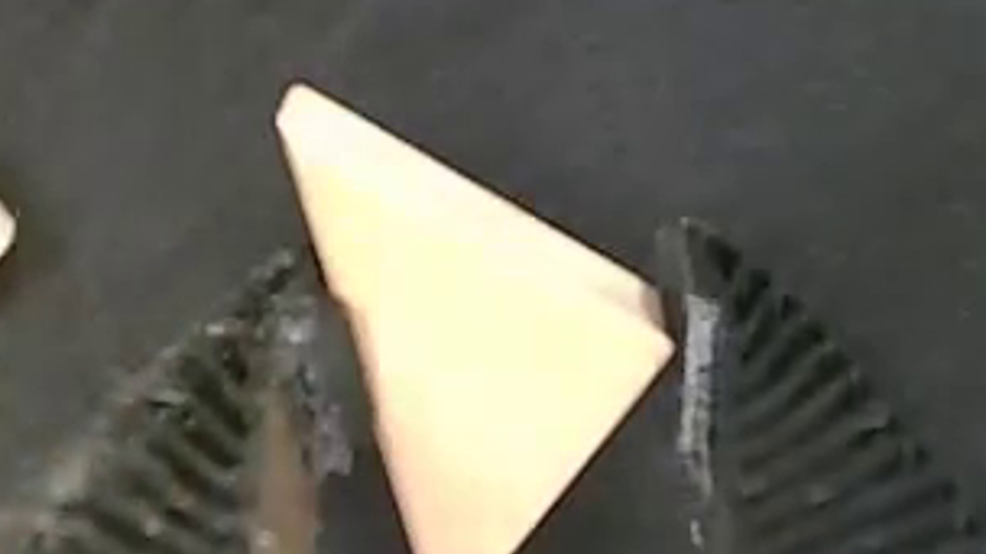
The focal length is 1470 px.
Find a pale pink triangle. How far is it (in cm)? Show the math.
Pixel: (484, 338)
Edge pixels: (360, 363), (635, 275)
Apparent size = sqrt((635 - 360)^2 + (363 - 275)^2) = 289 px
Physical size ≈ 2.7 cm
Distance = focal length * physical size / apparent size = 1470 * 2.7 / 289 = 13.7 cm
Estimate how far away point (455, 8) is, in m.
0.143
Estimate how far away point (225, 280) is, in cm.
13.9
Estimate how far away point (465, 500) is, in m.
0.136
